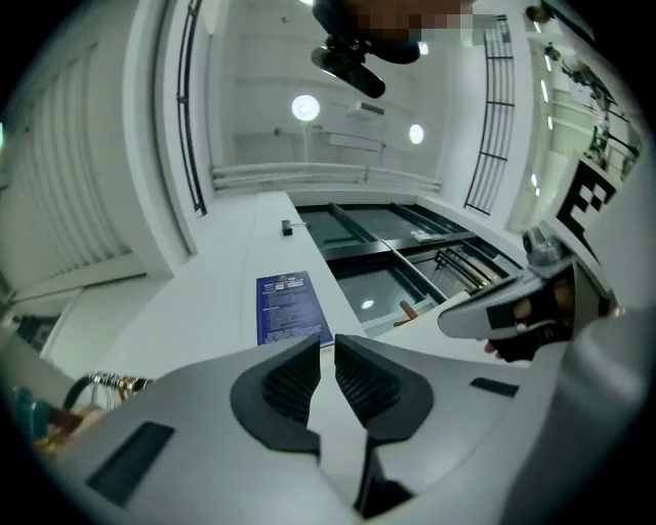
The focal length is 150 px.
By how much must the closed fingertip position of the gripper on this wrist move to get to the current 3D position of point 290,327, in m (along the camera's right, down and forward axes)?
(-0.159, 0.230, 0.506)

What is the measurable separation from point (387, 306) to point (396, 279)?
1.385ft

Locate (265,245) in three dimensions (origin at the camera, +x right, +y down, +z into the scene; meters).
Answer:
(-0.466, -0.117, 1.147)

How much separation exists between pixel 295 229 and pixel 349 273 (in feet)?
2.281

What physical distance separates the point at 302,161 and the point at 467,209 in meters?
4.574

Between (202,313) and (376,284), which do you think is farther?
(376,284)

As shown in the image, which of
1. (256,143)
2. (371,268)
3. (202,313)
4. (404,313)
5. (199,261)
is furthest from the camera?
(256,143)

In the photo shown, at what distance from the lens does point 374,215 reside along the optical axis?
319.4cm

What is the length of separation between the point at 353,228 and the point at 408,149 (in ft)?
10.791

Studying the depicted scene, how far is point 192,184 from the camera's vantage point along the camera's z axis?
143.8 centimetres

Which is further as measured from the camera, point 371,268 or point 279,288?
point 371,268

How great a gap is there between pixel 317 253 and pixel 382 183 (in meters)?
3.457

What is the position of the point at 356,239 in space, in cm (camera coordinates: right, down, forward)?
(44.9, -32.2, 230.1)

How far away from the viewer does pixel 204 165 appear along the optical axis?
201.7 cm

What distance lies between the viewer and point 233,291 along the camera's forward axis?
0.758 m

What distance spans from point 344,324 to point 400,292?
101.1 centimetres

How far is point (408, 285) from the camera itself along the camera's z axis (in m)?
1.480

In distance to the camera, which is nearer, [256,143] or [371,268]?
[371,268]

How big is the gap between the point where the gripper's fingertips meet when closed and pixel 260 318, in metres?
0.646

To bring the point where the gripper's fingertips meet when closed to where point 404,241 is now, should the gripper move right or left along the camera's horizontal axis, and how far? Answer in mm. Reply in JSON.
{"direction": "right", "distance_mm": 1024}

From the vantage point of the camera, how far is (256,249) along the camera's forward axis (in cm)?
109.8

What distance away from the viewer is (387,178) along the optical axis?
138.63 inches

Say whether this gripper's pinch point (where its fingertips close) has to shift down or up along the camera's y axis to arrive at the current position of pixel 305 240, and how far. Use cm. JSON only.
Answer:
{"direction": "up", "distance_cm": 21.8}

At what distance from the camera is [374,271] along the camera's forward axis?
1.665m

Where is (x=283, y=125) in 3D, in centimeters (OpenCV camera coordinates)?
(-91.9, -289.6, 263.5)

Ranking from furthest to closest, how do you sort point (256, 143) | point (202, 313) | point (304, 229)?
point (256, 143) → point (304, 229) → point (202, 313)

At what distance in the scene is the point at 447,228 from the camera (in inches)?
114.61
